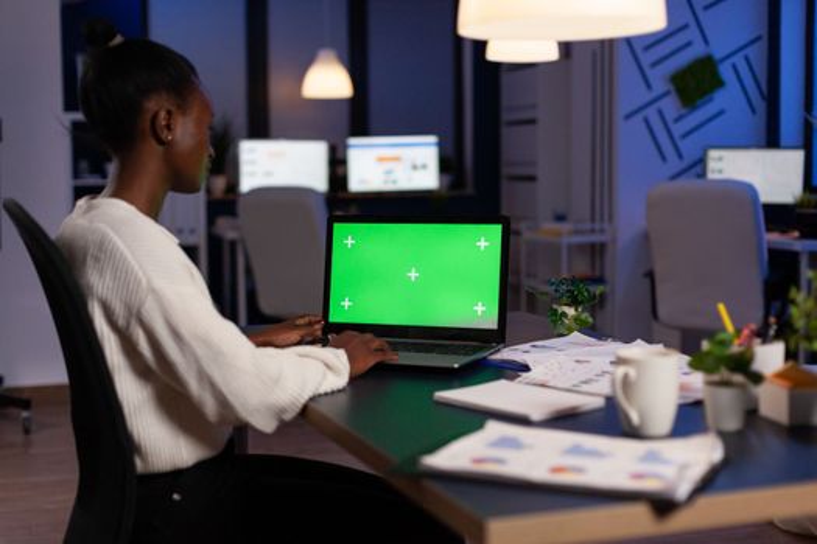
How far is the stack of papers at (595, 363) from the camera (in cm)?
209.2
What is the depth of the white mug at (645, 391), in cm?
156.7
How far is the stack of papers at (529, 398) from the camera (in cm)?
179.3
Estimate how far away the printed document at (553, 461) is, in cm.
141.5
